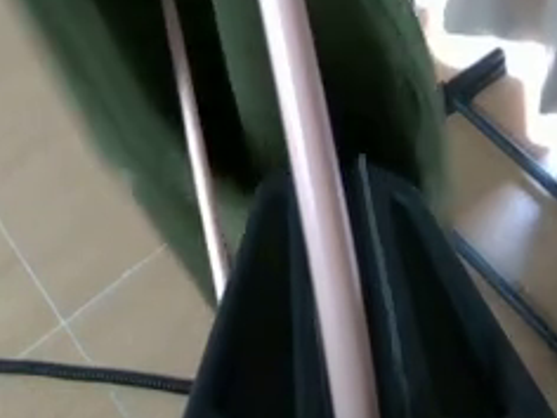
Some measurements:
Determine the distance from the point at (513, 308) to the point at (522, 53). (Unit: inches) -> 14.7in
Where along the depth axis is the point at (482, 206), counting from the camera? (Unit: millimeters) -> 1101mm
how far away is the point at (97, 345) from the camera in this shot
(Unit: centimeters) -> 109.8cm
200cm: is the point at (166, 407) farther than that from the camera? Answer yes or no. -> no
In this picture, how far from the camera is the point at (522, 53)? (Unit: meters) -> 1.121m
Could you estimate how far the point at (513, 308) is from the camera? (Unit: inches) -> 40.5in
